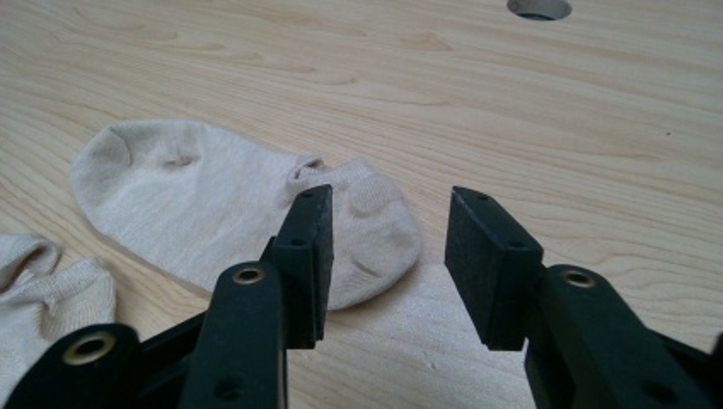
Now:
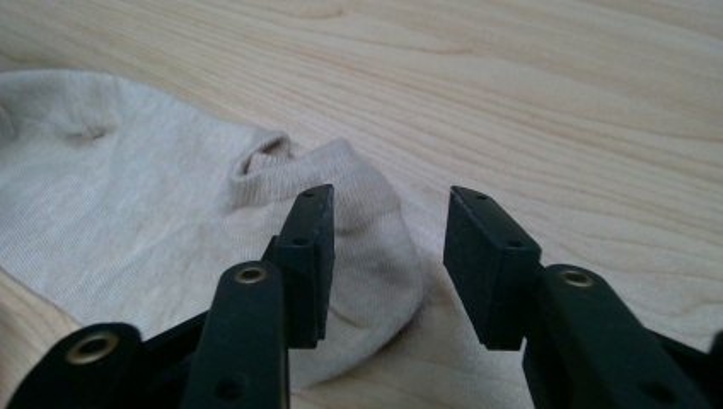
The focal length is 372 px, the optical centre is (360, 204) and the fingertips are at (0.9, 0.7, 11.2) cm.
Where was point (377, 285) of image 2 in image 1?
[389, 247]
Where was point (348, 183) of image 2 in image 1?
[367, 182]
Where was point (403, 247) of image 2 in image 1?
[406, 221]
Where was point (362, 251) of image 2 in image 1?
[379, 224]
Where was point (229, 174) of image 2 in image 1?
[287, 179]
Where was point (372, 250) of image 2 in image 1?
[386, 223]
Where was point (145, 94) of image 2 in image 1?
[222, 134]
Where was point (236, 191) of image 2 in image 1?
[291, 190]
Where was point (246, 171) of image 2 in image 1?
[297, 177]
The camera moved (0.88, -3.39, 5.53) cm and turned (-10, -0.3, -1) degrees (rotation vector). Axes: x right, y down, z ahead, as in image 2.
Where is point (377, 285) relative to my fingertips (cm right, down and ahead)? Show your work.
Match in image 1: (389, 247)
Lens distortion: small
Without the rotation = (389, 247) rotated by (10, 0.3, 1) degrees = (391, 182)
Shift in y = 182 - 285 = -103 px
Pixels from centre = 182 - 204 = -22 px
Depth = (focal length · move down - pixels from centre · move ahead) / shift = (372 · (-3.39) - (-22) · 5.53) / (-103) = (-1261.08 - (-121.66)) / (-103) = -1139.42 / (-103) = 11.1 cm
Right of the camera = (x - centre x) · depth / focal length = (377 - 360) · 11.1 / 372 = 0.5 cm
Down from the camera = (y - centre y) · depth / focal length = (285 - 204) · 11.1 / 372 = 2.4 cm
From the fingertips = (right, down, depth) - fingertips = (0.5, 2.4, 11.1) - (0.9, 0.7, 11.2) = (-0.4, 1.7, -0.1) cm
Between the fingers? maybe
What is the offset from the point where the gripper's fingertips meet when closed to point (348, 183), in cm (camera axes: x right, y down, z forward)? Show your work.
Match in image 1: (367, 182)
Lens distortion: small
Without the rotation = (367, 182) rotated by (10, 0.3, 1) degrees = (370, 116)
Shift in y = 116 - 183 = -67 px
Pixels from centre = 116 - 204 = -88 px
Depth = (focal length · move down - pixels from centre · move ahead) / shift = (372 · (-3.39) - (-88) · 5.53) / (-67) = (-1261.08 - (-486.64)) / (-67) = -774.44 / (-67) = 11.6 cm
Right of the camera = (x - centre x) · depth / focal length = (348 - 360) · 11.6 / 372 = -0.4 cm
Down from the camera = (y - centre y) · depth / focal length = (183 - 204) · 11.6 / 372 = -0.7 cm
From the fingertips = (right, down, depth) - fingertips = (-0.4, -0.7, 11.6) - (0.9, 0.7, 11.2) = (-1.3, -1.4, 0.4) cm
Between the fingers? maybe
